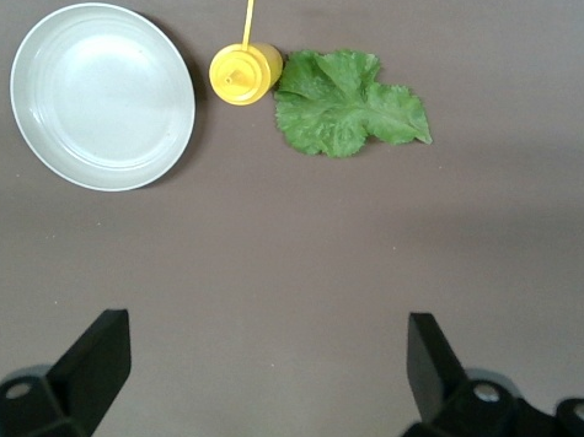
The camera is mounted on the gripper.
Prompt: If the gripper swept sideways toward the lettuce leaf, which of its sides, left or right, would the gripper reach first, as seen from the camera?
Response: left

Prompt: Sharing only one half of the picture, right or left, which half would mostly show the cream-white plate at (102, 96)?
Response: left

Prompt: Seen from the wrist camera, if the arm fetches the lettuce leaf and brings it back to the gripper's starting point, is the trip out a move to the left?
Response: no

